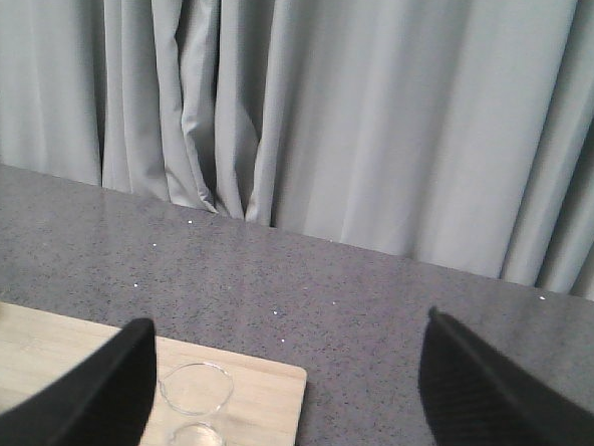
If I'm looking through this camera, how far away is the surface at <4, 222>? approximately 0.65 metres
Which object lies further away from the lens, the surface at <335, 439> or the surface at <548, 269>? the surface at <548, 269>
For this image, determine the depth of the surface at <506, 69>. approximately 0.61 metres
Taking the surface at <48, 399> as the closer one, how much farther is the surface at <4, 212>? approximately 0.60 metres
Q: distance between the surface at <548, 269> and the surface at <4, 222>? approximately 0.75 metres
